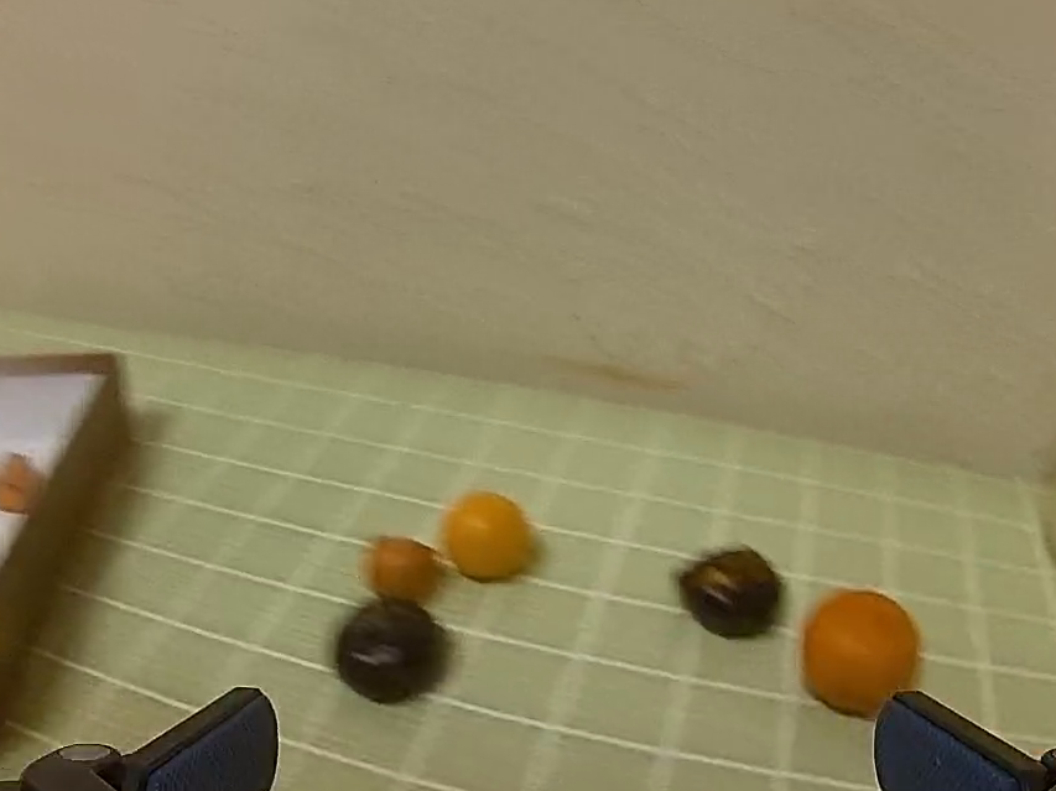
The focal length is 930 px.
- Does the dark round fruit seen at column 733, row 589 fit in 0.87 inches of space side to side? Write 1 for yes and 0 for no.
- 0
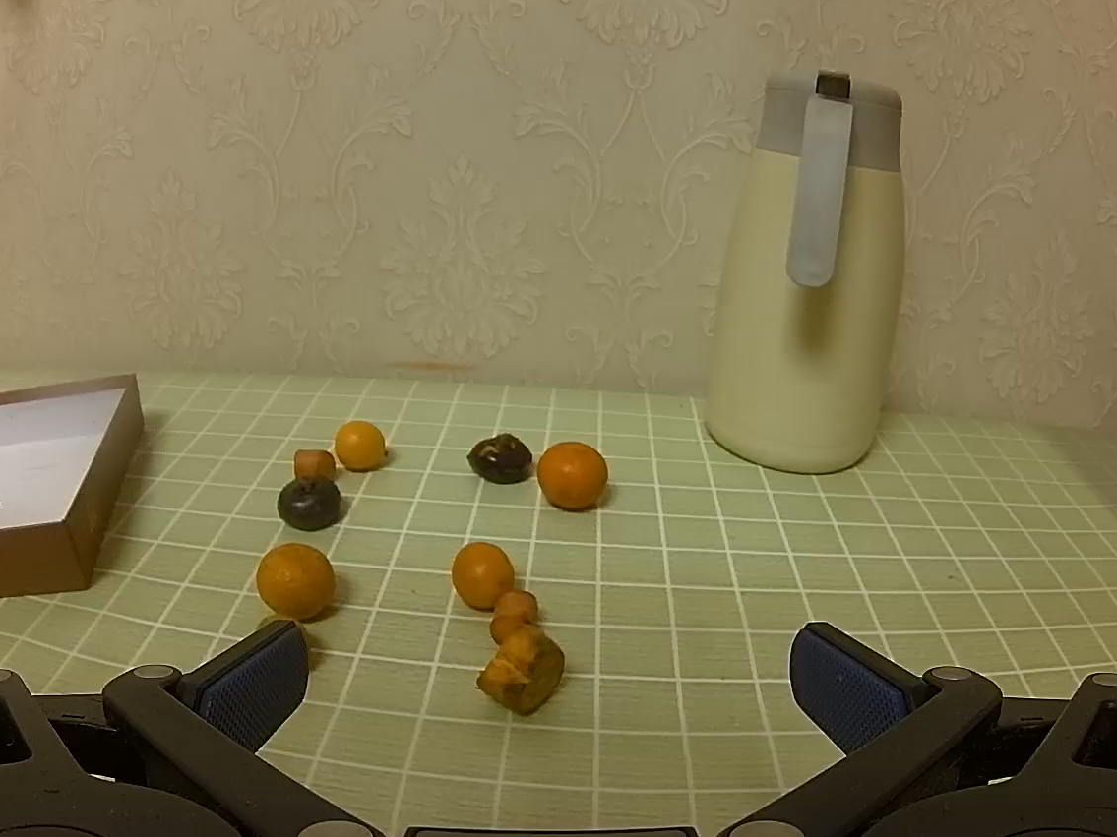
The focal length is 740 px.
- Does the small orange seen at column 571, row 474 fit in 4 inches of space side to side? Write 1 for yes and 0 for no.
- 1
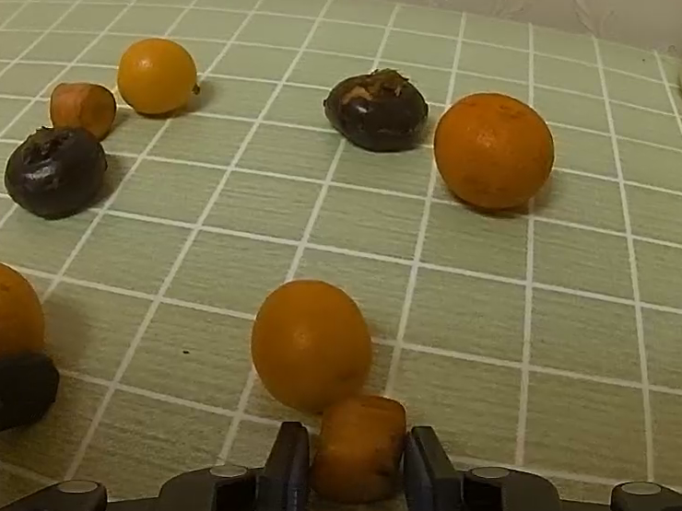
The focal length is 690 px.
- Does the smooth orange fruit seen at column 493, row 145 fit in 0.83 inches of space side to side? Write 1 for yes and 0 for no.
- 0
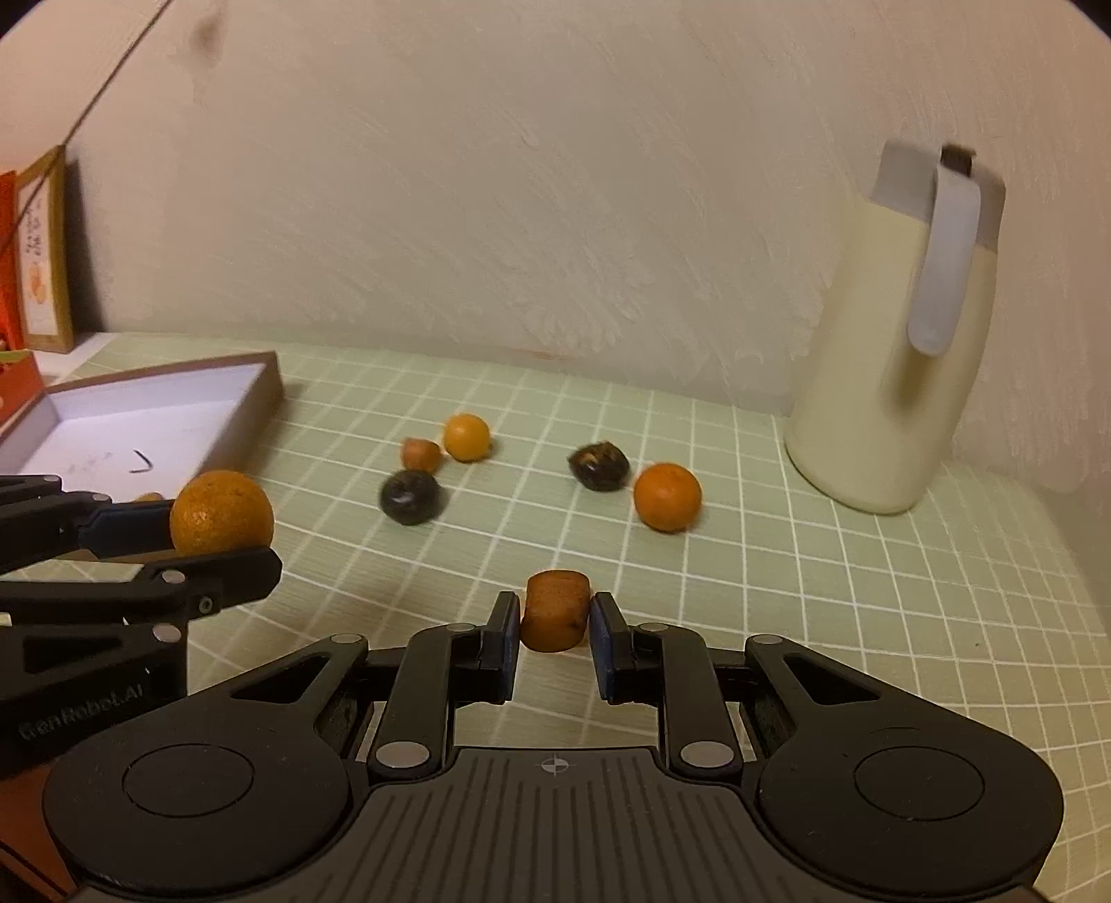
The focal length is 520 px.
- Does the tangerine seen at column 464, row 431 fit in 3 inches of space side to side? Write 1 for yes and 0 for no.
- 1
